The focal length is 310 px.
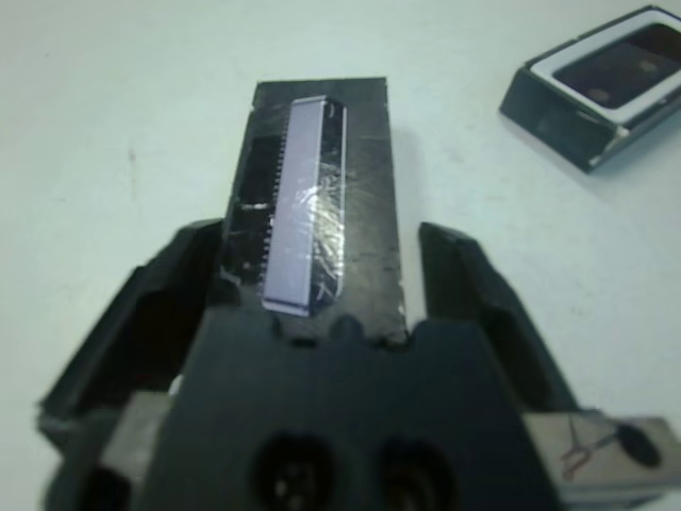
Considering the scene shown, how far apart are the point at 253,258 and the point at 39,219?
112mm

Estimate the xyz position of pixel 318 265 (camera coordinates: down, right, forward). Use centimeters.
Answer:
(0.2, -0.1, 8.6)

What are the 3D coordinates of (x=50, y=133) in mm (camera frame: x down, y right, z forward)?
(-64, -140, 160)

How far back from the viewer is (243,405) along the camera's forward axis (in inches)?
1.74

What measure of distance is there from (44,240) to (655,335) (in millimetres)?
225

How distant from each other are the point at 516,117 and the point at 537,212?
0.051 m

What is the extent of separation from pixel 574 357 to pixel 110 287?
15.7 cm

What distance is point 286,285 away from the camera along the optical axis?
8.4 centimetres

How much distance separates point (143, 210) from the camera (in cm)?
13.1

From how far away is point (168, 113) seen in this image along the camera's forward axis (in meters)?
0.160

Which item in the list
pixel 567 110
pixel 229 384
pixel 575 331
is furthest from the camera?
pixel 567 110

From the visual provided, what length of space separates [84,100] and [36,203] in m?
0.071

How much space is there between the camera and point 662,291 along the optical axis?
0.103 meters

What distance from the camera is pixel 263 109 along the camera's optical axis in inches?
4.72

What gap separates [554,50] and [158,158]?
0.601 feet

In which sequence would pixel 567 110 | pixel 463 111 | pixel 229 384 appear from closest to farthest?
pixel 229 384, pixel 567 110, pixel 463 111

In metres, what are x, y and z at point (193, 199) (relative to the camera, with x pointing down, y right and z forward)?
(-0.024, -0.054, 0.132)

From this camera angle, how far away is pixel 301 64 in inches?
6.85

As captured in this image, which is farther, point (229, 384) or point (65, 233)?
point (65, 233)

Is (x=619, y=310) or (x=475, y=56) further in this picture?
(x=475, y=56)

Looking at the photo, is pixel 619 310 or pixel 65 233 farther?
pixel 65 233

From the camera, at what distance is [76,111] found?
0.168 m

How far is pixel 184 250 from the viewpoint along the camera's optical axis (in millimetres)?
82
